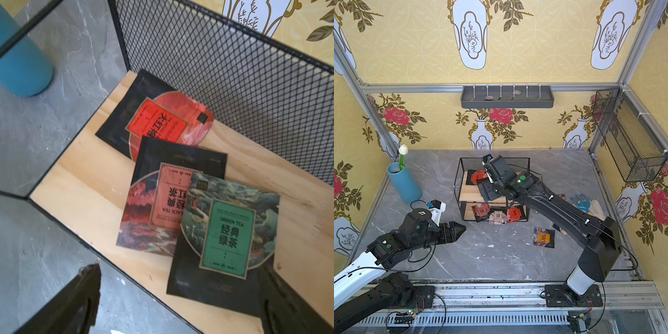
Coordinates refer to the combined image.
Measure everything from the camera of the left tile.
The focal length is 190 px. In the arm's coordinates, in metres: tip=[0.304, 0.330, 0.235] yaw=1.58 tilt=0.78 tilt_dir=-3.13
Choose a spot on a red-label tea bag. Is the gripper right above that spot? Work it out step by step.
Red-label tea bag: pixel (155, 124)
Going straight down, the gripper lands at: (176, 260)
Offset right in the image ≈ -0.020 m
Offset up in the image ≈ 0.110 m
Image right, in the arm's axes = (cos(yaw), sin(yaw)) = (cos(1.58), sin(1.58)) = (-0.009, 1.000)
Image up, in the arm's axes = (-sin(yaw), cos(yaw)) = (-1.000, -0.009)
Move = offset right · image right + offset up · image up = -0.020 · (-0.009, 1.000) + 0.110 · (-1.000, -0.009) = (-0.110, -0.021) m
New position = tip + move = (0.304, 0.330) + (-0.110, -0.021) = (0.194, 0.309) m
Distance to move = √((-0.110)² + (-0.021)²) = 0.112 m
Lined up (within 0.02 m)? 0.112 ≥ 0.02, so no
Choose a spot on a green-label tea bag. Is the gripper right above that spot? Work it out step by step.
Green-label tea bag: pixel (226, 231)
Going straight down, the gripper lands at: (176, 260)
Offset right in the image ≈ 0.040 m
Offset up in the image ≈ 0.021 m
Image right, in the arm's axes = (cos(yaw), sin(yaw)) = (cos(1.58), sin(1.58)) = (-0.009, 1.000)
Image up, in the arm's axes = (-sin(yaw), cos(yaw)) = (-1.000, -0.009)
Move = offset right · image right + offset up · image up = 0.040 · (-0.009, 1.000) + 0.021 · (-1.000, -0.009) = (-0.021, 0.040) m
New position = tip + move = (0.304, 0.330) + (-0.021, 0.040) = (0.283, 0.370) m
Distance to move = √((-0.021)² + 0.040²) = 0.045 m
Lined up (within 0.02 m)? 0.045 ≥ 0.02, so no
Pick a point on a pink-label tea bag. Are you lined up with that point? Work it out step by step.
Pink-label tea bag: pixel (159, 202)
Going straight down, the gripper lands at: (176, 260)
Offset right in the image ≈ -0.015 m
Offset up in the image ≈ 0.042 m
Image right, in the arm's axes = (cos(yaw), sin(yaw)) = (cos(1.58), sin(1.58)) = (-0.009, 1.000)
Image up, in the arm's axes = (-sin(yaw), cos(yaw)) = (-1.000, -0.009)
Move = offset right · image right + offset up · image up = -0.015 · (-0.009, 1.000) + 0.042 · (-1.000, -0.009) = (-0.042, -0.015) m
New position = tip + move = (0.304, 0.330) + (-0.042, -0.015) = (0.262, 0.315) m
Distance to move = √((-0.042)² + (-0.015)²) = 0.045 m
Lined up (within 0.02 m)? 0.045 ≥ 0.02, so no
